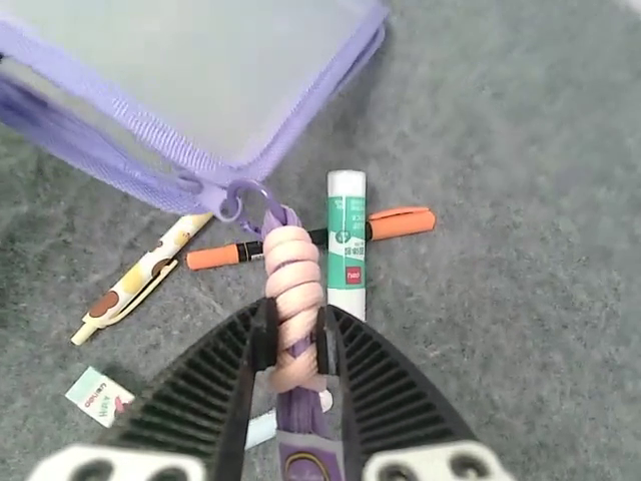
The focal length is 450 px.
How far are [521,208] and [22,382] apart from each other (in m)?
0.30

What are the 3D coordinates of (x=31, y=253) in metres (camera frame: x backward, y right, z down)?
(-0.226, -0.149, 0.006)

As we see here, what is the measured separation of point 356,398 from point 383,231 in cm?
17.1

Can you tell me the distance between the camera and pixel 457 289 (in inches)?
10.83

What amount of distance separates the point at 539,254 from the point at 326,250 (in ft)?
0.47

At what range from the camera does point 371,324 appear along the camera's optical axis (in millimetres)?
257

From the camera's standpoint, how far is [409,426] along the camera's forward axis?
3.39 inches

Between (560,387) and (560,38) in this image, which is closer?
(560,387)

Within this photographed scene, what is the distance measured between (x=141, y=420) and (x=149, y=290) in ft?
0.51

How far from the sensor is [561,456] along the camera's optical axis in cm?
26.3

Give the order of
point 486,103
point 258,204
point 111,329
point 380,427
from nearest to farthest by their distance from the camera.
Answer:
point 380,427
point 111,329
point 258,204
point 486,103

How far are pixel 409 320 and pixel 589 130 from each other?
0.673 feet

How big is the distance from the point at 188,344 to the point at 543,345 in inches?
8.24

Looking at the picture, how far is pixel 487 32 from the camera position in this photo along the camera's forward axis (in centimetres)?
33.5

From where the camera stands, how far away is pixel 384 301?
0.860ft

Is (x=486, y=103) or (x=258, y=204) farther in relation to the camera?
(x=486, y=103)

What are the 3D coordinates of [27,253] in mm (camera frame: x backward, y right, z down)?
(-225, -150, 6)

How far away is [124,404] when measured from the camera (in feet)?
0.67

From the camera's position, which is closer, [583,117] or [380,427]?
[380,427]

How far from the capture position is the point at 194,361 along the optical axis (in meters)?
0.10

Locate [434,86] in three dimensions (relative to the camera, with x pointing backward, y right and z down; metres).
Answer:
(-0.311, 0.072, -0.106)

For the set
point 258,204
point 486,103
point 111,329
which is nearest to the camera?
point 111,329

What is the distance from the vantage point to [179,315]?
0.770 ft
